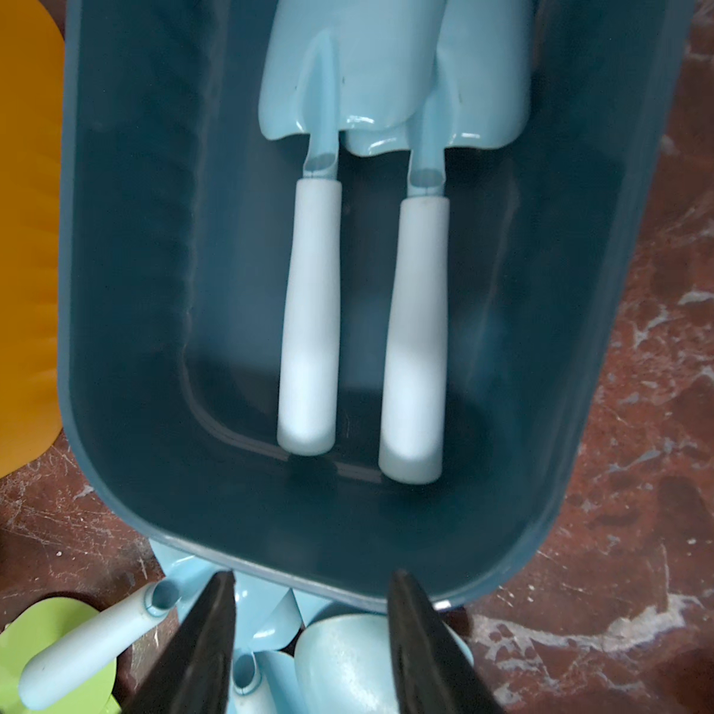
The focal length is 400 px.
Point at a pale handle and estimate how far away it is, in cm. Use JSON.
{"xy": [407, 454], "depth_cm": 15.7}
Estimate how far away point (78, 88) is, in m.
0.128
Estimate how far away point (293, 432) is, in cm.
16.7
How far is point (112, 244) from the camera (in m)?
0.151
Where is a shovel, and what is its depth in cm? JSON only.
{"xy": [474, 110], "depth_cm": 13.6}
